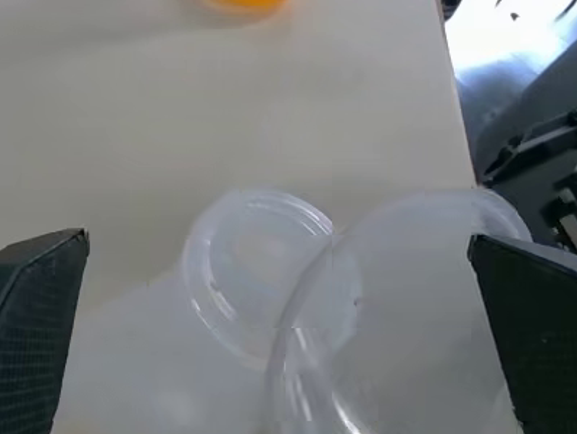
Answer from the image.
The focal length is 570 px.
As for pixel <438, 96> and pixel <513, 247>, the farther away is pixel <438, 96>.
Pixel <513, 247> lies at a distance from pixel <545, 296> of about 12 mm.
The distance separating pixel <50, 415> and pixel <5, 366> is roughly 17 mm.
The range from the camera to pixel <270, 32> is 391 mm.
Of pixel <50, 415> and pixel <271, 34>, nearest the camera position is pixel <50, 415>.
In this image, the depth of pixel <5, 366> is roughly 64 mm.
